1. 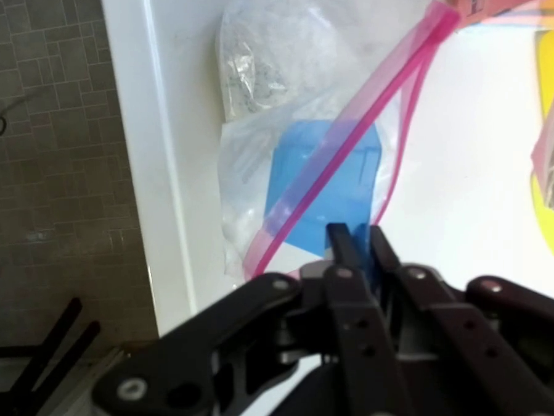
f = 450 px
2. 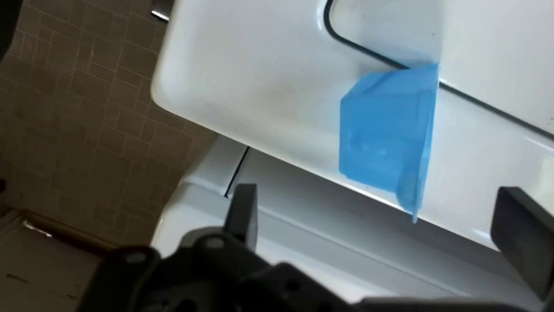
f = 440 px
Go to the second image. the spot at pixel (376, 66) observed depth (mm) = 267
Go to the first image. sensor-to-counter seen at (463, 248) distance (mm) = 378
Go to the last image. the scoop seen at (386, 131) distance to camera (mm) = 211
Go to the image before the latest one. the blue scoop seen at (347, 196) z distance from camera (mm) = 170
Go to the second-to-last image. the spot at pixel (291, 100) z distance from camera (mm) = 329
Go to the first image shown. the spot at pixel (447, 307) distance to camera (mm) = 105
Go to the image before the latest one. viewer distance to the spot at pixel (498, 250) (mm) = 375
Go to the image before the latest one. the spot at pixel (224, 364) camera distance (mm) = 97
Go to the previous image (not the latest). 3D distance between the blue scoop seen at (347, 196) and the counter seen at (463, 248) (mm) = 248
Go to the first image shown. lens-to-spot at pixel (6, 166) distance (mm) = 1364
